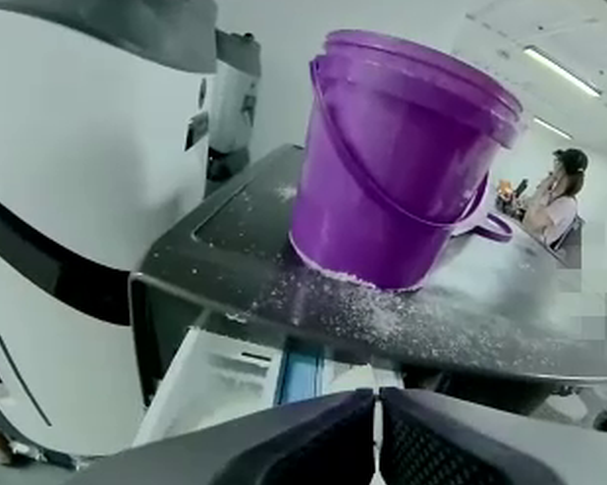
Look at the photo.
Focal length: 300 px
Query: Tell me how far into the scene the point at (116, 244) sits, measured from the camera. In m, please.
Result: 0.381 m
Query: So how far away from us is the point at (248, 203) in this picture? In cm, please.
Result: 30.4 cm
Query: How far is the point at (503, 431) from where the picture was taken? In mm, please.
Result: 58 mm
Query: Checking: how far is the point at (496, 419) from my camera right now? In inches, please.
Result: 2.6 in
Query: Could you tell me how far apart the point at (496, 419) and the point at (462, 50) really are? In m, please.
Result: 4.918 m
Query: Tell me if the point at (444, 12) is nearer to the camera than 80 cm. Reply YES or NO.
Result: NO
